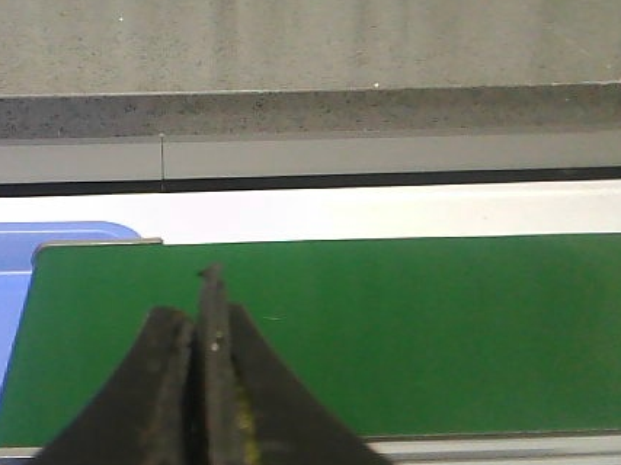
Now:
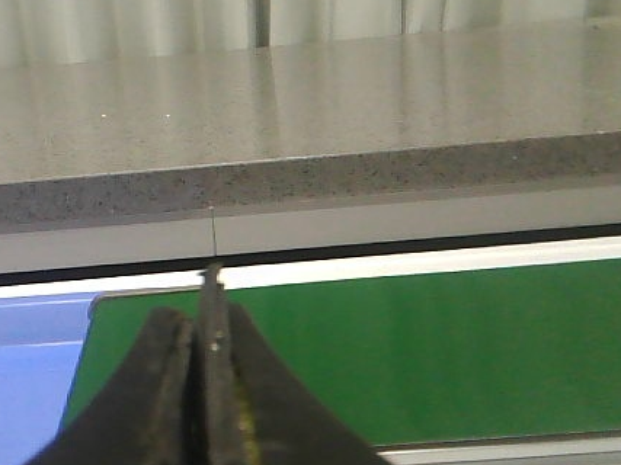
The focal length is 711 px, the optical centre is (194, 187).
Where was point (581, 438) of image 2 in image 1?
[491, 436]
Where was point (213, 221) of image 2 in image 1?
[162, 147]
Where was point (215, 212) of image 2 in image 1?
[166, 139]
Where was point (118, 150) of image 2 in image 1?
[67, 62]
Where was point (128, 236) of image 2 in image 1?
[75, 157]
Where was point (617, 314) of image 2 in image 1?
[541, 299]
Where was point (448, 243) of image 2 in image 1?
[392, 180]
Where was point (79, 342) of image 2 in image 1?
[22, 275]
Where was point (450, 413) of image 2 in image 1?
[375, 403]
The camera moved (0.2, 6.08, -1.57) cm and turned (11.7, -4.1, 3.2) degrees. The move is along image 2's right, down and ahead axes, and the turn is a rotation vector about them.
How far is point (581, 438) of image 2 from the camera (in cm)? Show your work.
In image 1: (491, 436)
Lens distortion: small
With the camera's turn undone = (491, 436) rotated by (-11.7, 4.1, -3.2) degrees = (607, 606)
Parallax in y = 606 - 438 = 168 px
Pixels from centre = 606 - 187 = 419 px
Depth = (focal length * move down - pixels from centre * move ahead) / parallax = (711 * 6.08 - 419 * (-1.57)) / 168 = (4322.88 - (-657.83)) / 168 = 4980.71 / 168 = 29.6 cm
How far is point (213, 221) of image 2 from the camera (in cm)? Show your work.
In image 1: (162, 147)
Lens distortion: small
With the camera's turn undone = (162, 147) rotated by (-11.7, 4.1, -3.2) degrees = (215, 293)
Parallax in y = 293 - 221 = 72 px
Pixels from centre = 293 - 187 = 106 px
Depth = (focal length * move down - pixels from centre * move ahead) / parallax = (711 * 6.08 - 106 * (-1.57)) / 72 = (4322.88 - (-166.42)) / 72 = 4489.3 / 72 = 62.4 cm
